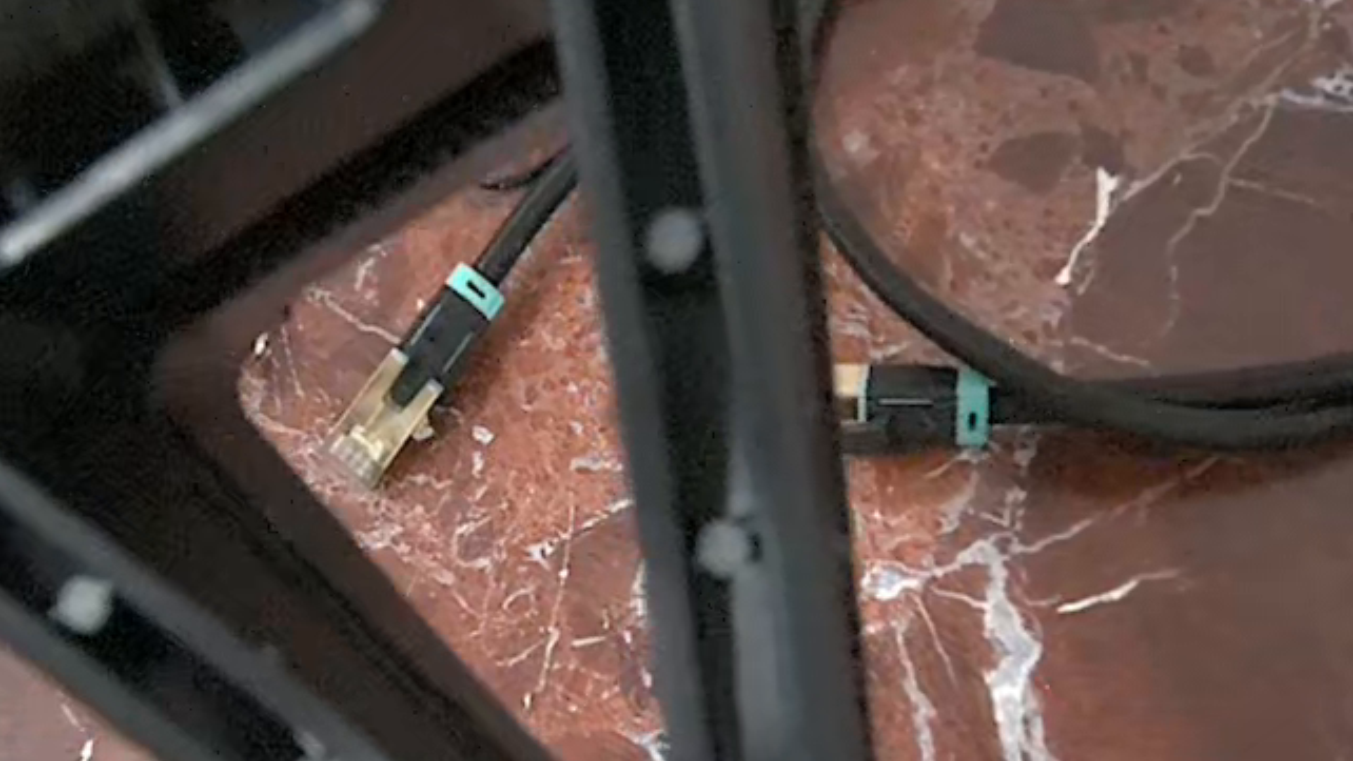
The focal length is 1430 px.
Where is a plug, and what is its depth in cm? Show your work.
Position in the image: (382, 426)
Endpoints: (348, 467), (493, 283)
Span in pixels = sqrt((493 - 348)^2 + (467 - 283)^2) = 234 px
Actual span ≈ 4.2 cm
Depth = focal length * actual span / span in pixels = 1430 * 4.2 / 234 = 25.7 cm
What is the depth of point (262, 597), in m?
0.08
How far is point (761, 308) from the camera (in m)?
0.07
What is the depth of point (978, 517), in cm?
24.7
